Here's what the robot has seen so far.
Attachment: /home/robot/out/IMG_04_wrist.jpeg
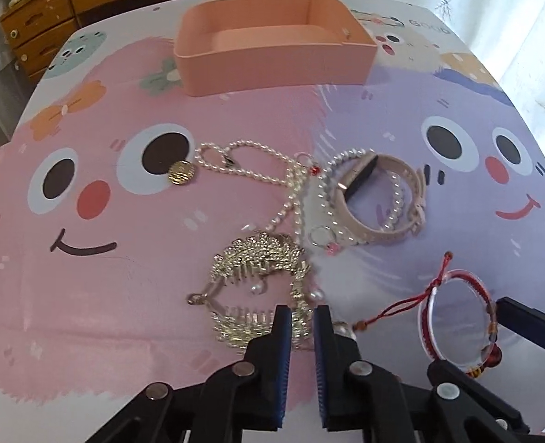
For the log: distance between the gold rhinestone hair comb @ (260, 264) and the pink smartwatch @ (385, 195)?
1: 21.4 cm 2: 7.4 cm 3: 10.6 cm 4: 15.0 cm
3
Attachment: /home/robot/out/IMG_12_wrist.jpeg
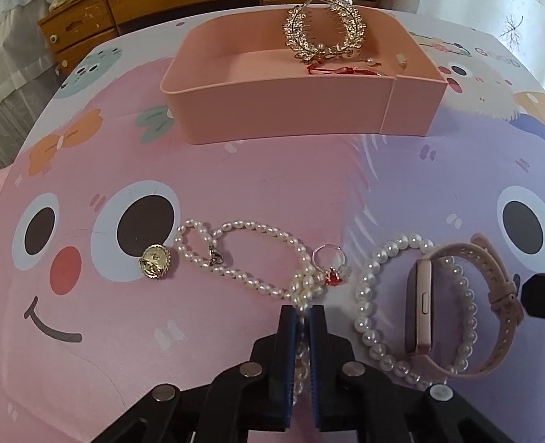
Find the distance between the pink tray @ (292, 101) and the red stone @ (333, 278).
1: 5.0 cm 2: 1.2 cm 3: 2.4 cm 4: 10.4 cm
4
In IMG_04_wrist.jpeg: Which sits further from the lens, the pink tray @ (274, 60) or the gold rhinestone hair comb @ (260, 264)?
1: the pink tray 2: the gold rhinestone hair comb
1
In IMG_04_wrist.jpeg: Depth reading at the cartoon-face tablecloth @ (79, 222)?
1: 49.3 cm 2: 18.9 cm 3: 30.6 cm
2
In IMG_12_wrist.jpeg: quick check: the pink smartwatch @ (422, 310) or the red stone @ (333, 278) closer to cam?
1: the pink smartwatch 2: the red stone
1
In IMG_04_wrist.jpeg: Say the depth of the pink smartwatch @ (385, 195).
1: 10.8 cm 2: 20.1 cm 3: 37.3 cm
2
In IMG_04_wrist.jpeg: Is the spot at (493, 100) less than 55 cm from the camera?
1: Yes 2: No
1
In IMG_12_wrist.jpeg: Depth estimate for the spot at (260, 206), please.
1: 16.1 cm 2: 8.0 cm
1
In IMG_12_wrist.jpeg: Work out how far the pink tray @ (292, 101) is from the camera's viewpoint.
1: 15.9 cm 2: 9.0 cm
1
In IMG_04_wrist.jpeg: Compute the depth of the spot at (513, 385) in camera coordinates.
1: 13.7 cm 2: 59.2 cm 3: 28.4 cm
1
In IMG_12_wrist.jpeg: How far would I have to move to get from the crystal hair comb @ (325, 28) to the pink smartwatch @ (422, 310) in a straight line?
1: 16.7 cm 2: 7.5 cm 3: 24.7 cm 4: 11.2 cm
3
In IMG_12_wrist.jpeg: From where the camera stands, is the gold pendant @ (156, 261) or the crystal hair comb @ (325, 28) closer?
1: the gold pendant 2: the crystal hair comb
1
